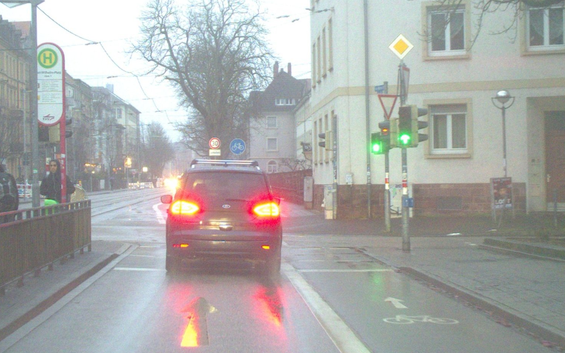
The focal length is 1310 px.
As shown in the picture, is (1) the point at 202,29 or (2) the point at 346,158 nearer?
(2) the point at 346,158

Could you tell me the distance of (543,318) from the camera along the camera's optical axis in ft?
43.7

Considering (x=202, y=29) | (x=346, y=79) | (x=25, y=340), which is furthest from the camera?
(x=202, y=29)

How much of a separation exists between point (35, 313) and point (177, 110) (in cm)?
5472

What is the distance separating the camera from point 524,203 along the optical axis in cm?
3693

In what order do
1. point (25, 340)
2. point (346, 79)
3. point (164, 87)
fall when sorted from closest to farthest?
1. point (25, 340)
2. point (346, 79)
3. point (164, 87)

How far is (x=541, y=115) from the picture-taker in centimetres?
3908

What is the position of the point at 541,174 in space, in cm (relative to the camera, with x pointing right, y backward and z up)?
(772, -3908, 6)

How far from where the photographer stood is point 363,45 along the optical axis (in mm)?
40911

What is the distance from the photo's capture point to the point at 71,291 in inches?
638

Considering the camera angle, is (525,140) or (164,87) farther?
(164,87)

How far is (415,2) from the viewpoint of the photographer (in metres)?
40.4

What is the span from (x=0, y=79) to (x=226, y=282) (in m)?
6.37

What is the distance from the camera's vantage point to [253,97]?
68532 millimetres

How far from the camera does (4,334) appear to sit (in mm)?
12001

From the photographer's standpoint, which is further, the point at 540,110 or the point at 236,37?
the point at 236,37

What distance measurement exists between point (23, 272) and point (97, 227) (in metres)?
8.50

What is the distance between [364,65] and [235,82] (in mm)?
30413

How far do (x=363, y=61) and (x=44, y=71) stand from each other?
22894mm

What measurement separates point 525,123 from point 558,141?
1.22 meters

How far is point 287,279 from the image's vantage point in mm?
19707

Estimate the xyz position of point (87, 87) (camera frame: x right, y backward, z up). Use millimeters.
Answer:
(-3235, -21768, 1473)

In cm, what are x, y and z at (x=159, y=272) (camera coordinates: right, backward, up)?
(-196, -2067, -151)
